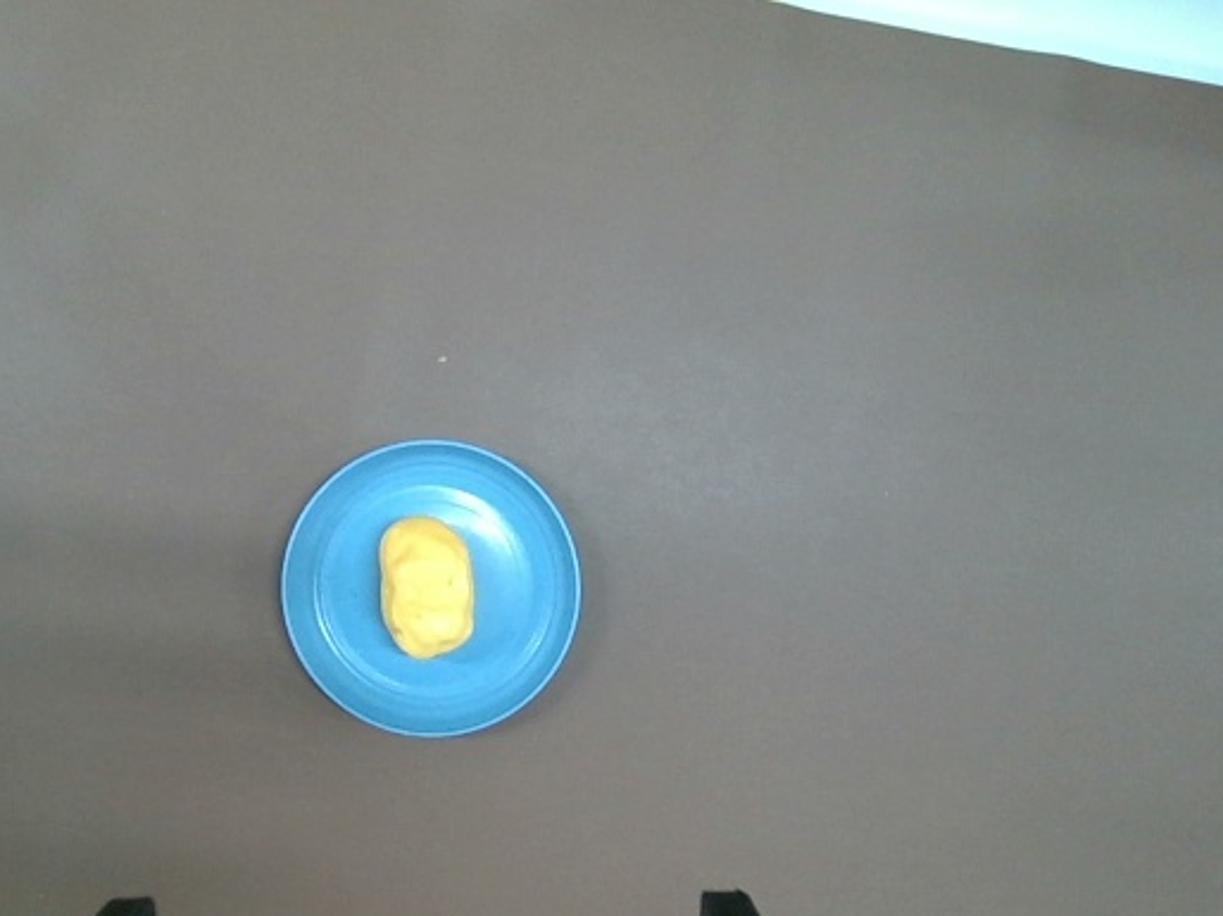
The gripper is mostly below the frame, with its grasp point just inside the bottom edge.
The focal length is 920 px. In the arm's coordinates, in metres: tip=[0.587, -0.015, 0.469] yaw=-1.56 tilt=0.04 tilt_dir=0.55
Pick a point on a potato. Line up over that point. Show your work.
Potato: pixel (427, 588)
Spot straight below the gripper: (484, 607)
Error right in the picture ≈ -0.035 m
Error up in the picture ≈ 0.017 m
Picture right, in the arm's axes = (cos(yaw), sin(yaw)) = (cos(-1.56), sin(-1.56)) = (0.011, -1.000)
Picture up, in the arm's axes = (-sin(yaw), cos(yaw)) = (1.000, 0.011)
Move = error right × picture right + error up × picture up = -0.035 × (0.011, -1.000) + 0.017 × (1.000, 0.011) = (0.017, 0.035) m
New position = tip + move = (0.587, -0.015) + (0.017, 0.035) = (0.604, 0.020) m
Length of the move = √(0.017² + 0.035²) = 0.039 m
Lined up before moving (within 0.02 m)? 0.039 ≥ 0.02, so no
